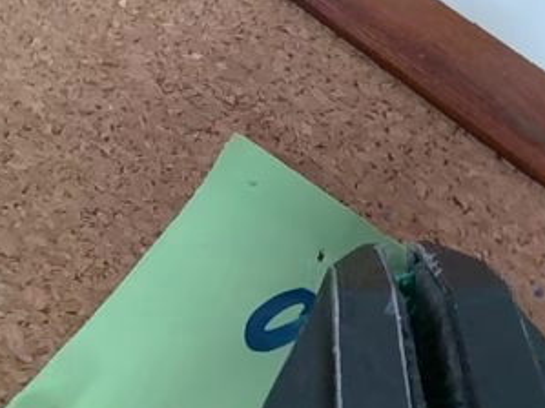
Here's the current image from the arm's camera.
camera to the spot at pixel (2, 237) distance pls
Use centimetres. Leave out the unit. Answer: 11.7
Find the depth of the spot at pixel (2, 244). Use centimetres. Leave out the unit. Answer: 11.6
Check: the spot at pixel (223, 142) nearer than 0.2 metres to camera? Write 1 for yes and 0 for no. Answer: 1
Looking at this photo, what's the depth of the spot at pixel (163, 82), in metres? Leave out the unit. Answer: 0.131
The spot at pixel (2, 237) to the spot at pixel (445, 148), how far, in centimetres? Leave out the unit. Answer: 7.5
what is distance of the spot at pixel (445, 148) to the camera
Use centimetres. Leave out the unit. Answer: 12.4
